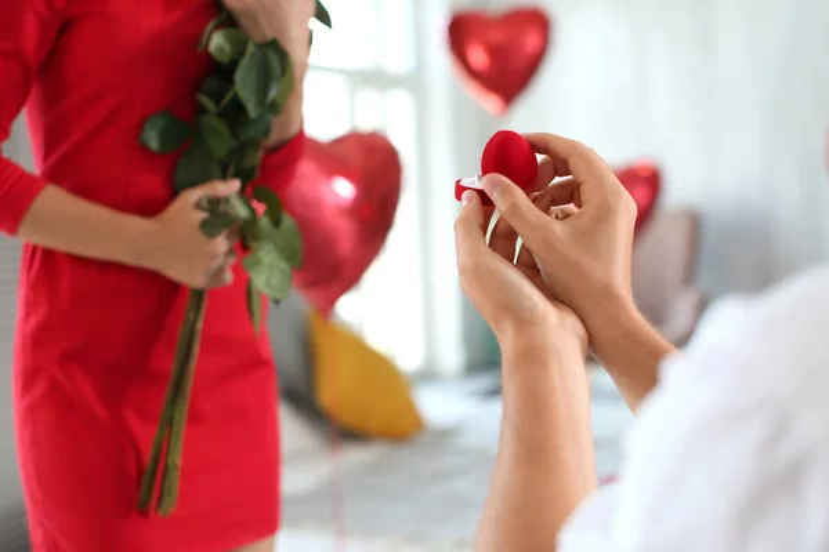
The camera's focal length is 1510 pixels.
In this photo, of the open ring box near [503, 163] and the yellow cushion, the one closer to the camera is the open ring box.
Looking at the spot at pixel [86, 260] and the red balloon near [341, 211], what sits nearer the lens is the spot at pixel [86, 260].
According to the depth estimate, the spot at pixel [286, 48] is 1.6 meters from the camera.
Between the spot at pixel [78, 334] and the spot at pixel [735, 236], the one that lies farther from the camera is the spot at pixel [735, 236].
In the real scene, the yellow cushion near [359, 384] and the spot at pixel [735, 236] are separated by 1.4 meters, point to point.
